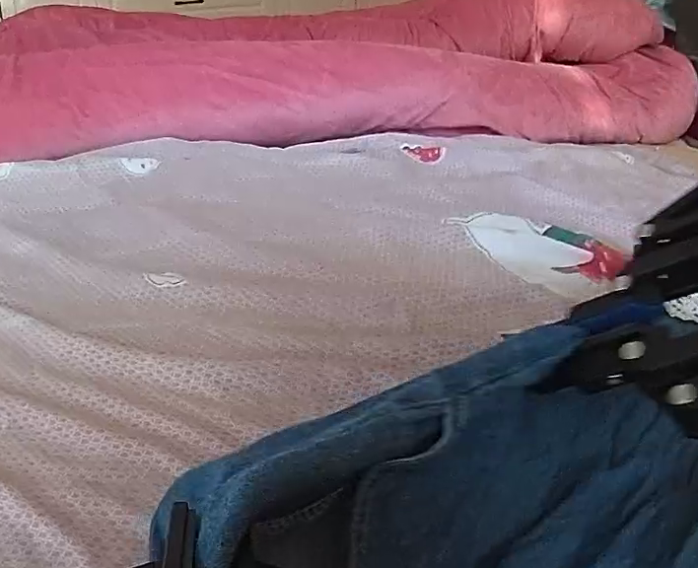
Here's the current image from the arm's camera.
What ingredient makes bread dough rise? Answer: Yeast
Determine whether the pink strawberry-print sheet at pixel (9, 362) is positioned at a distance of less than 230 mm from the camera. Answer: no
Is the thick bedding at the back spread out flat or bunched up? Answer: It is bunched up in a long, thick roll.
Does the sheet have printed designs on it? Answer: Yes, it has printed designs scattered across it.
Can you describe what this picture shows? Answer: A bed is covered with a pale pinkish patterned sheet, with a thick pink blanket bunched along the far side. In the foreground, black gripper parts are at the edges of a piece of blue denim clothing.
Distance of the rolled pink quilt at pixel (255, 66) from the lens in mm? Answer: about 662 mm
